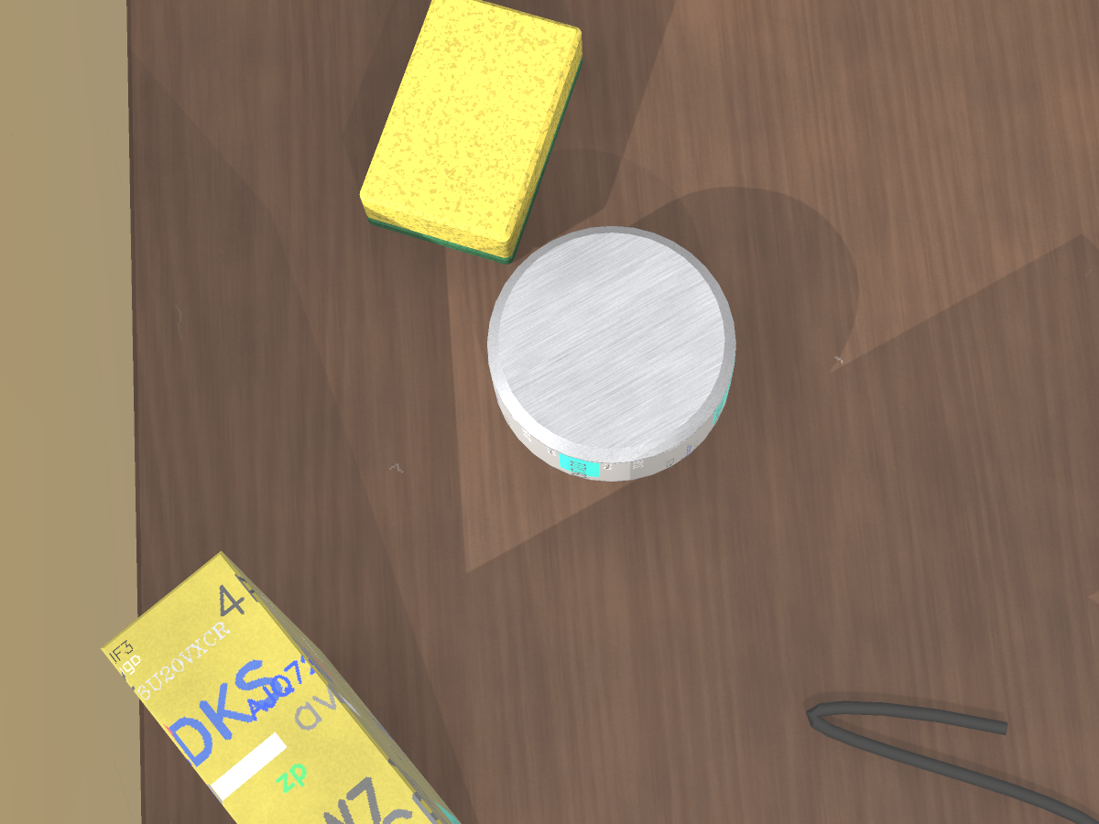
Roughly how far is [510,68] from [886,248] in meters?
0.150

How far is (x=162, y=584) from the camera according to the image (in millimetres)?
680

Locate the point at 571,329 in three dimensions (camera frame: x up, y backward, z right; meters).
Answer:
(0.028, -0.663, 0.007)

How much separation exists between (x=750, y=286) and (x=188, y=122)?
0.715 ft

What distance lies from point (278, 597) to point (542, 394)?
0.386 feet

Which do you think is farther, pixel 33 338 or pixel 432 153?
pixel 33 338

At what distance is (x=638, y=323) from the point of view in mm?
662

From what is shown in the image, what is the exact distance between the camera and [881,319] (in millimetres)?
696

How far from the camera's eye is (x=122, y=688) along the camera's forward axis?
1.079 metres

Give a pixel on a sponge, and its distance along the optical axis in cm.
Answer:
(473,127), 69.3 cm

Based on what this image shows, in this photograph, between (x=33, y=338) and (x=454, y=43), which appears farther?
(x=33, y=338)

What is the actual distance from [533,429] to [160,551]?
0.140 m

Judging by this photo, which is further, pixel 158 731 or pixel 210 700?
pixel 158 731

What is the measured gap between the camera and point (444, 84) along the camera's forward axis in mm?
698

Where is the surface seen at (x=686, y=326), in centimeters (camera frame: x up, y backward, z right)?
(2.9, -66.1, 4.7)

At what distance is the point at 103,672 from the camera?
3.410 ft

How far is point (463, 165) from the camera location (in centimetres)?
68.9

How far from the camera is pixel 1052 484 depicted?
2.225 ft
